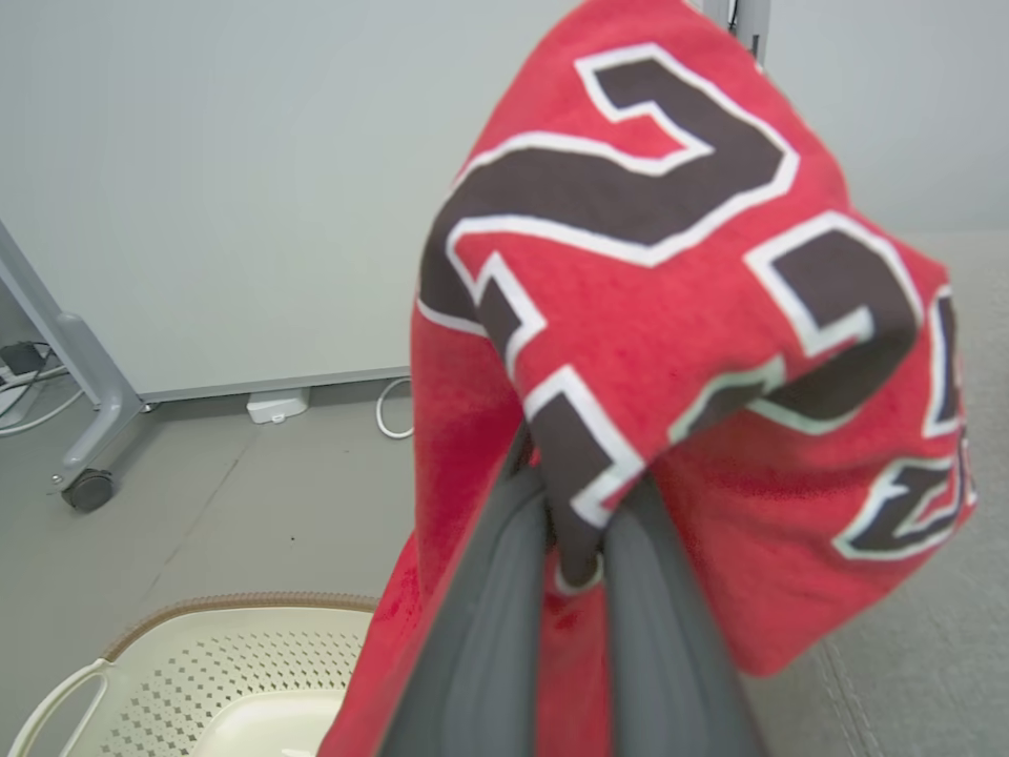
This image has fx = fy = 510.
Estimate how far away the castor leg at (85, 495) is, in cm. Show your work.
True size: about 7.0 cm
Edges: (73, 508), (109, 472)
Size in the image = sqrt((109 - 73)^2 + (508 - 472)^2) = 51 px
Distance from the camera = focal length * true size / size in the image = 510 * 7.0 / 51 = 70.0 cm
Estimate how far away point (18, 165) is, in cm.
62.5
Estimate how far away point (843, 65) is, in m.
0.619
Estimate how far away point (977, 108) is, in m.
0.652
